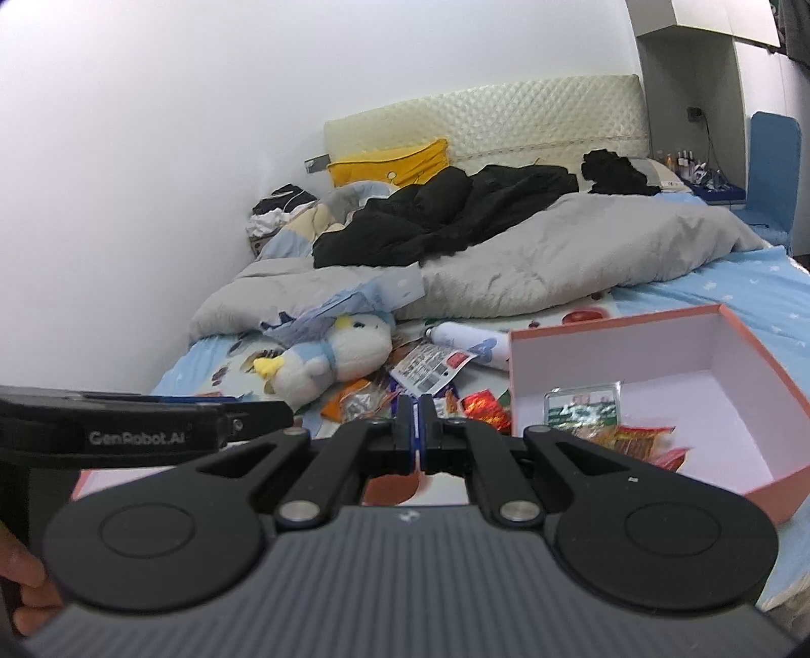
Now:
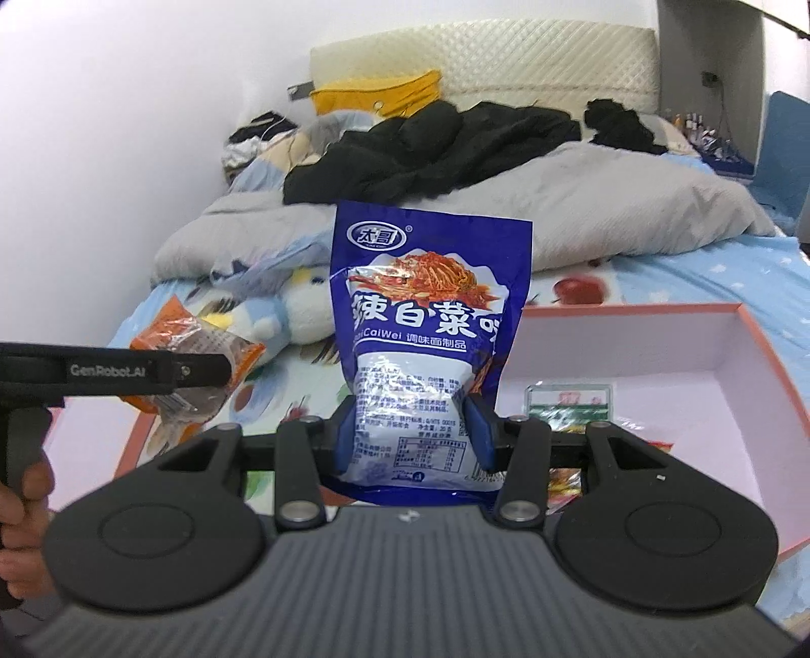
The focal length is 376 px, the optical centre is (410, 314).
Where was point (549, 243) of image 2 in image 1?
[554, 283]
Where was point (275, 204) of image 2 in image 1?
[306, 268]
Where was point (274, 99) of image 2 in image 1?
[292, 172]
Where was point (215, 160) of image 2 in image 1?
[239, 231]
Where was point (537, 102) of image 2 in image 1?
[538, 160]
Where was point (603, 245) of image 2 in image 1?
[601, 279]
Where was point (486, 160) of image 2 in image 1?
[495, 218]
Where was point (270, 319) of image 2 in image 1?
[319, 359]
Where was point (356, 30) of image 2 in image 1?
[365, 103]
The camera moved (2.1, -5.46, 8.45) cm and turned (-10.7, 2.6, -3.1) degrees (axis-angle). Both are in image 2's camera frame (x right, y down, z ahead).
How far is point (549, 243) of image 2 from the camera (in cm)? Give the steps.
Same point in image 1: (554, 283)
Lens distortion: too large to triangulate
Depth by eye ≈ 58.4 cm
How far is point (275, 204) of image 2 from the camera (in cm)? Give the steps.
Same point in image 1: (306, 268)
Lens distortion: too large to triangulate
Depth by eye ≈ 95.3 cm
